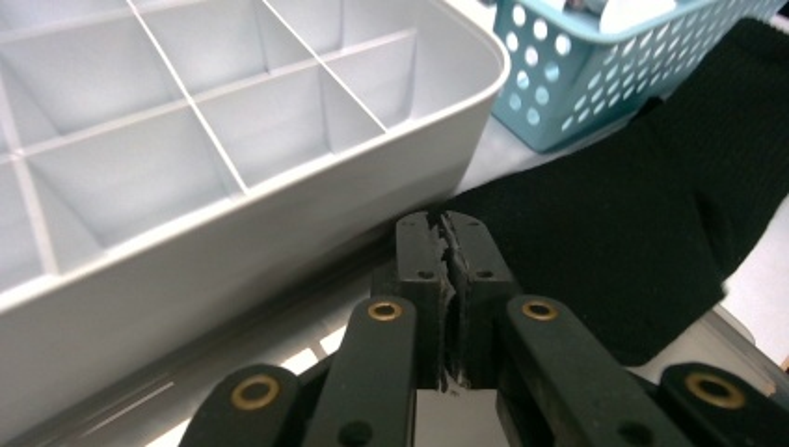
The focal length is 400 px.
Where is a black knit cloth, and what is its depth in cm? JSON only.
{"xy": [615, 231], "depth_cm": 20.5}
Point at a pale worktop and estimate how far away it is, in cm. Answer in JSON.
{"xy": [758, 280], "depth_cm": 20.8}
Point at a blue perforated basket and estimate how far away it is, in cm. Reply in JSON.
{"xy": [596, 84], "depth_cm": 21.2}
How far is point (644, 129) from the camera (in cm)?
23.8
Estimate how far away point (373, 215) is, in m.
0.170
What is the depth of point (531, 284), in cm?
18.7
